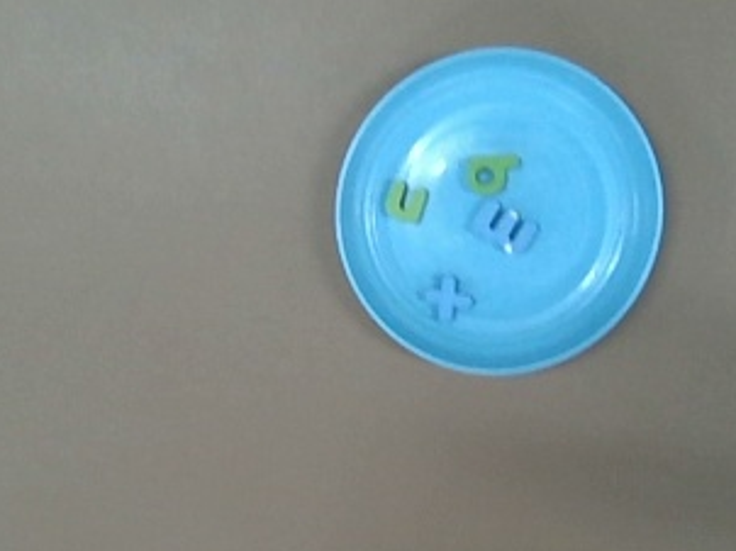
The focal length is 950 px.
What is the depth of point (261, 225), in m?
0.624
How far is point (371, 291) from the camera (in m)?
0.607
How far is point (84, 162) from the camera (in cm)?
63.0
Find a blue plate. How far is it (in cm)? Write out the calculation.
Location: (500, 176)
Endpoints: (499, 49), (499, 374)
Size in pixels = 374 - 49 = 325 px
Actual size ≈ 20.0 cm
Depth = focal length * actual size / size in pixels = 950 * 20.0 / 325 = 58.5 cm
